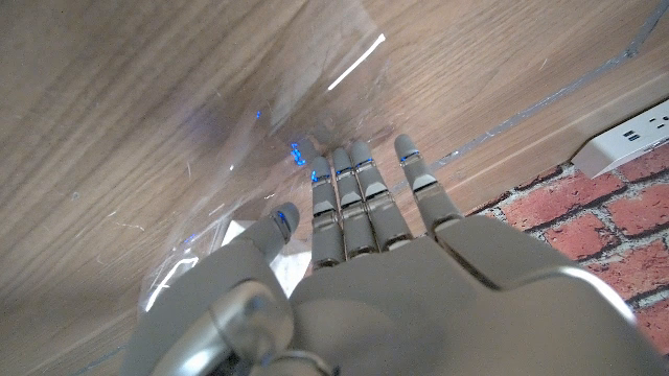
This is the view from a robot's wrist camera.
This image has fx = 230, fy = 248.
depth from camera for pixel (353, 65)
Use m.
0.12 metres
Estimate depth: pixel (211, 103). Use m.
0.11 metres
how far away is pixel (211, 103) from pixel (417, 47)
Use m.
0.11 metres
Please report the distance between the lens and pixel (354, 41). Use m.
0.11 metres
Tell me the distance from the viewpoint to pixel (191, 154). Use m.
0.13 metres
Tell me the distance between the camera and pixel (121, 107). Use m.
0.10 metres
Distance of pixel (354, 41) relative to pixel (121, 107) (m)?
0.11 metres
